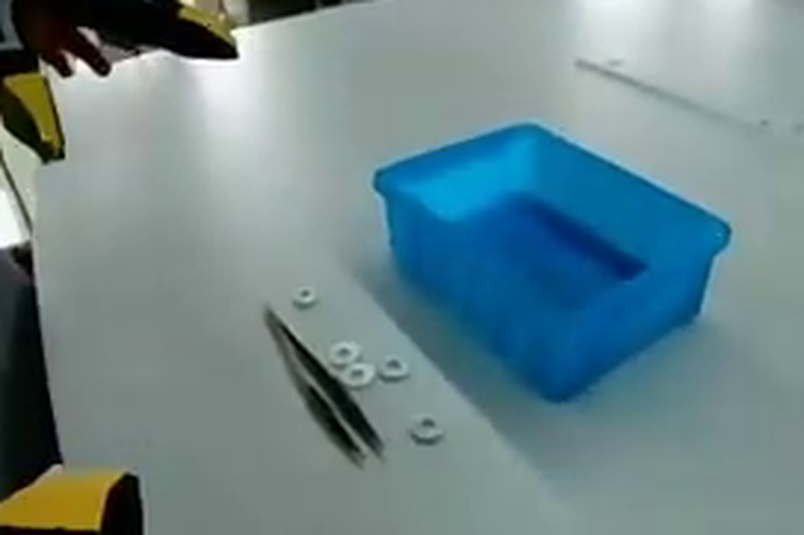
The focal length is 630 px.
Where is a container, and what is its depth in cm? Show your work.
Pixel: (560, 252)
Edge pixels: (376, 172), (672, 329)
Size in pixels = sqrt((672 - 376)**2 + (329 - 172)**2) = 335 px
Physical size ~ 18.3 cm
Distance from the camera = focal length * physical size / size in pixels = 630 * 18.3 / 335 = 34.4 cm
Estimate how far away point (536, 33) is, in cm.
80.1
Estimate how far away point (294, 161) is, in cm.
48.5
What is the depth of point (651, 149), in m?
0.497
